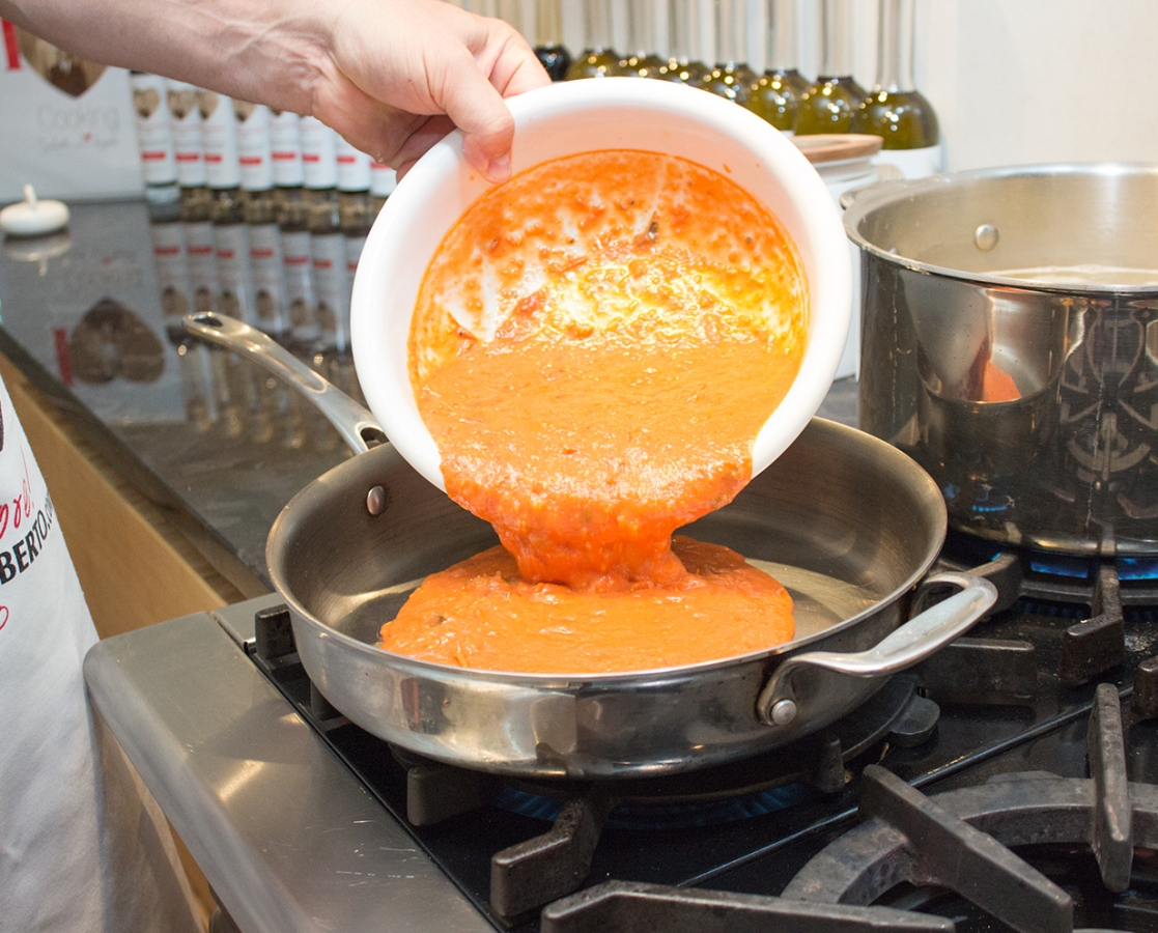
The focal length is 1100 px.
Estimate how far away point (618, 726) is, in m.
0.513
